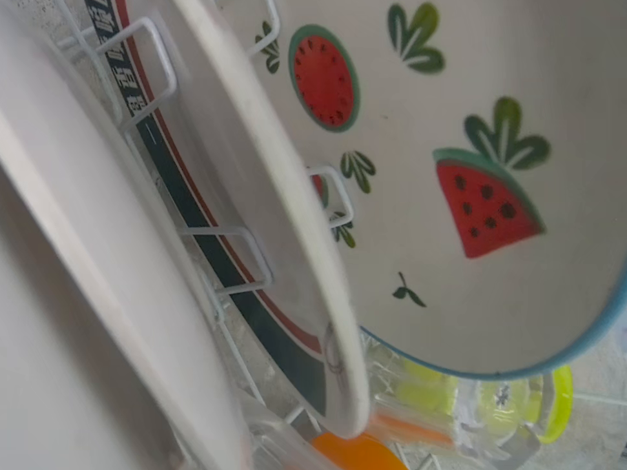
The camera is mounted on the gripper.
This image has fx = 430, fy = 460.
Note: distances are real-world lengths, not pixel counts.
[request] Checking: how far is the spot at (308, 256) from the spot at (463, 184)?
[reply] 8.7 centimeters.
[request] Where along the depth axis is the spot at (420, 299), counting from the camera?
[reply] 19.9 centimeters.
[request] Let me know the depth of the spot at (316, 273).
[reply] 8.2 centimeters.
[request] From the camera, how far is the spot at (531, 207)?
[reply] 13.9 centimeters.
[request] How far do you reckon the spot at (369, 70) is from the spot at (316, 273)?
[reply] 9.8 centimeters.
[request] Quick check: how far is the spot at (531, 207) from the spot at (420, 299)?
[reply] 6.8 centimeters.
[request] Guess how far the spot at (463, 184) is from the lens.
[reply] 15.4 centimeters.
[request] ok so the spot at (308, 256) and the spot at (369, 70), which one is further away from the camera in this shot
[reply] The spot at (369, 70).
